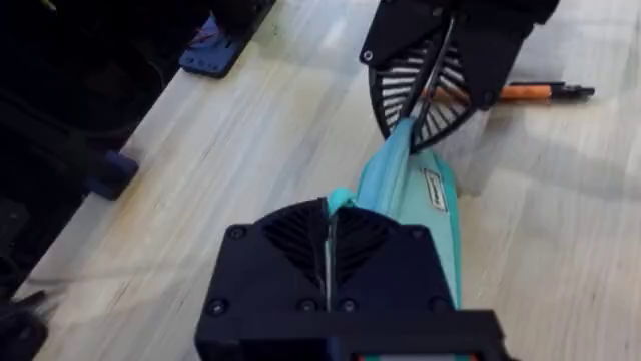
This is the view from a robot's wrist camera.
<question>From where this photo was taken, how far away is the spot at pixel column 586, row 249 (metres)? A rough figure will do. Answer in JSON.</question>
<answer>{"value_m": 0.26}</answer>
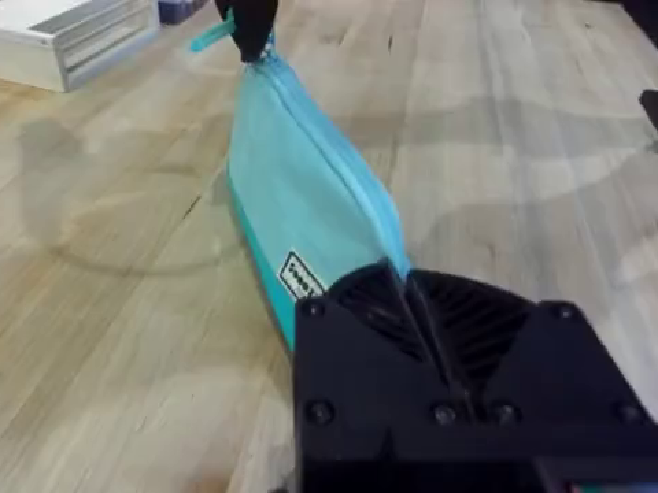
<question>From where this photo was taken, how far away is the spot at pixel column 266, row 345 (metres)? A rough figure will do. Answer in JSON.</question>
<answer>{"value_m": 0.27}</answer>
